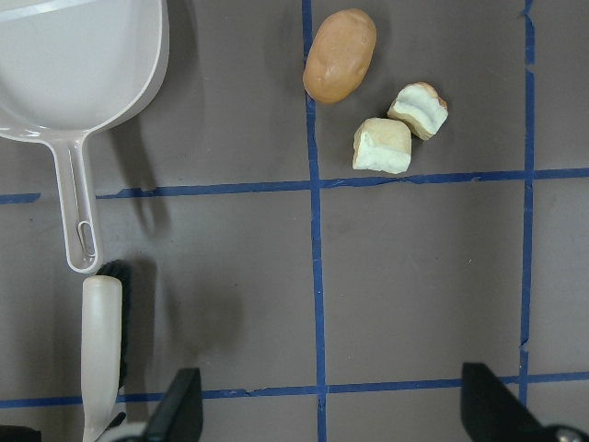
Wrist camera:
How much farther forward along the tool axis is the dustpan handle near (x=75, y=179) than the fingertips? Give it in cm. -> About 24 centimeters.
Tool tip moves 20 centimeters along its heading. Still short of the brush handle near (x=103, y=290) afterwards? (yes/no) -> yes
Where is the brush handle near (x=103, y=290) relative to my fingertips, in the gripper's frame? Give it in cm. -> Move 20 centimeters left, 4 centimeters down and 26 centimeters forward.
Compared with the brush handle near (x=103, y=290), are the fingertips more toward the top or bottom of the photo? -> The fingertips are nearer the bottom of the photo than the brush handle near (x=103, y=290).
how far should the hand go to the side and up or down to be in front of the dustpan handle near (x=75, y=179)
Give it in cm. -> Shift 22 centimeters left and 7 centimeters up.
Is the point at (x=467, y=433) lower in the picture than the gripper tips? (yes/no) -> Yes.
